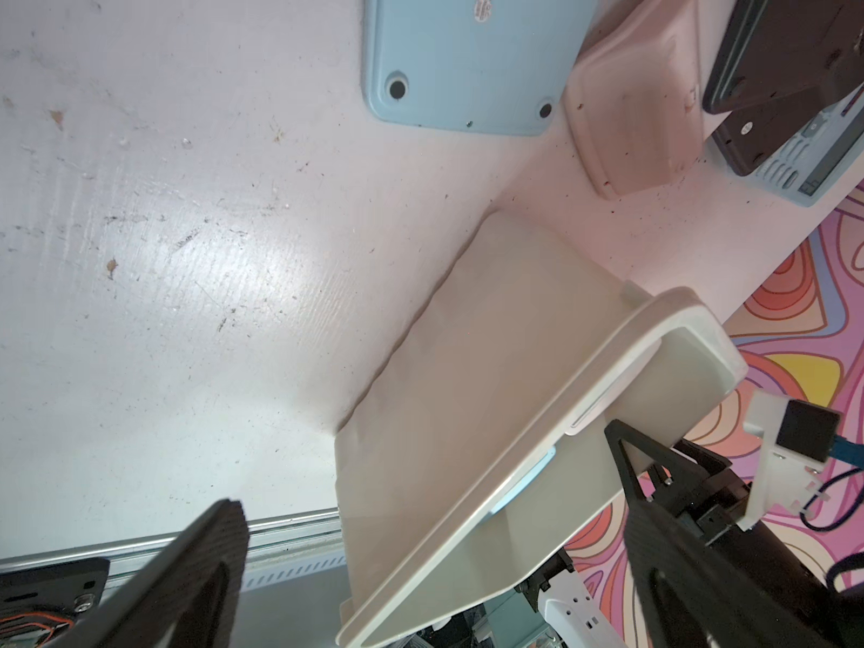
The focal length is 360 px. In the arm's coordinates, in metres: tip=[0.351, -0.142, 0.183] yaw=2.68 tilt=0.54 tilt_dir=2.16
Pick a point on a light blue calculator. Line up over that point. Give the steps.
Light blue calculator: pixel (473, 60)
Going straight down, the gripper lands at: (317, 226)
Error right in the image ≈ 0.088 m
Error up in the image ≈ 0.072 m
Image right, in the arm's axes = (cos(yaw), sin(yaw)) = (cos(2.68), sin(2.68)) = (-0.895, 0.445)
Image up, in the arm's axes = (-sin(yaw), cos(yaw)) = (-0.445, -0.895)
Move = error right × image right + error up × image up = 0.088 × (-0.895, 0.445) + 0.072 × (-0.445, -0.895) = (-0.111, -0.025) m
Target = tip + move = (0.351, -0.142) + (-0.111, -0.025) = (0.240, -0.167) m
Distance to move = √((-0.111)² + (-0.025)²) = 0.114 m
Lined up before the move (within 0.02 m)? 0.114 ≥ 0.02, so no
